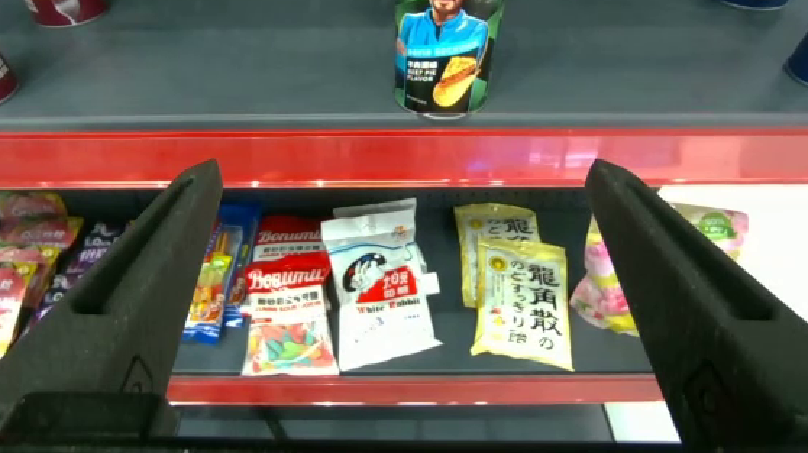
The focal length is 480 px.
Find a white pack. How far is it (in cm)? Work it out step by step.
Location: (387, 327)
Opposite edges: (361, 216), (391, 358)
Apparent size = √((391 - 361)² + (358 - 216)²) = 145 px
Actual size ≈ 21.0 cm
Depth = focal length · actual size / apparent size = 480 · 21.0 / 145 = 69.5 cm
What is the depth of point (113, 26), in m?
0.440
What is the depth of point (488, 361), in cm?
64.2
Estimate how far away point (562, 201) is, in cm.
82.8
